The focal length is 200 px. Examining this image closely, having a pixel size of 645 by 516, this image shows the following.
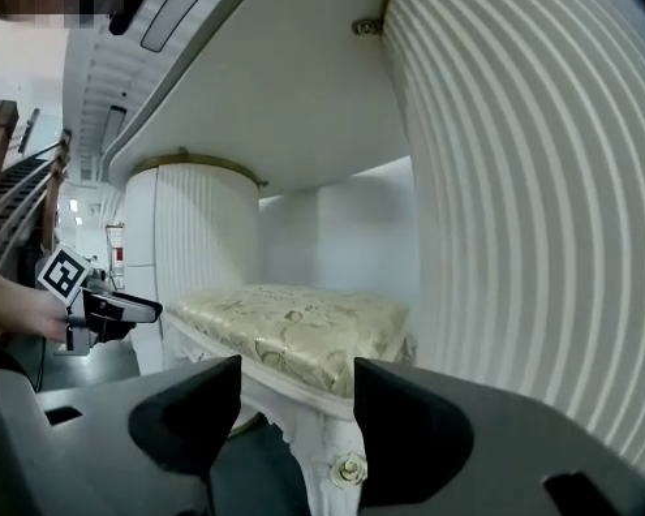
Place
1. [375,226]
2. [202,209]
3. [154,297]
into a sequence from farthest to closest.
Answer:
[375,226] → [202,209] → [154,297]

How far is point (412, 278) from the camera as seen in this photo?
0.534 meters

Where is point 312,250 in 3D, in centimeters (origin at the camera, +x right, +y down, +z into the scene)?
(-3.6, -2.5, 69.0)

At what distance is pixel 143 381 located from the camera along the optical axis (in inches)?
1.67

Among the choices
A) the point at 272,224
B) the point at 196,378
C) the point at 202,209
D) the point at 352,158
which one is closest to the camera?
the point at 196,378

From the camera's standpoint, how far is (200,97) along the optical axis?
0.220m

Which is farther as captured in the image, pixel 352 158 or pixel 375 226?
pixel 375 226

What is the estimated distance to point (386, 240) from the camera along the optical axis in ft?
1.859

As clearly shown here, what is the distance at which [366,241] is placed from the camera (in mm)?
595

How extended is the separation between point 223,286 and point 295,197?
1.455 ft

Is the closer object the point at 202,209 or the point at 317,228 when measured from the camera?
the point at 202,209

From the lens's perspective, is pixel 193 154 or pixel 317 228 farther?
pixel 317 228

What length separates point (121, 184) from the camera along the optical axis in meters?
0.367

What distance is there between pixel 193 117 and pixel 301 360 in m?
0.400

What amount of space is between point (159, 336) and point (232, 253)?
9.86 inches

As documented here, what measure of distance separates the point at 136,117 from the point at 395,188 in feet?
2.044

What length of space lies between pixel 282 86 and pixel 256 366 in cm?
35.5

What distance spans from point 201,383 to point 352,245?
58.4 cm

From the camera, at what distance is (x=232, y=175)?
16.81 inches

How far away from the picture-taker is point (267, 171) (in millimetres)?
506

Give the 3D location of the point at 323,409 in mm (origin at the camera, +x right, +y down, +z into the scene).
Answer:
(3, 97, 108)

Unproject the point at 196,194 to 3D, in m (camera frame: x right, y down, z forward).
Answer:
(-0.269, -0.141, 0.363)

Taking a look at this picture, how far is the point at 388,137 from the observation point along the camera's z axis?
0.388 metres
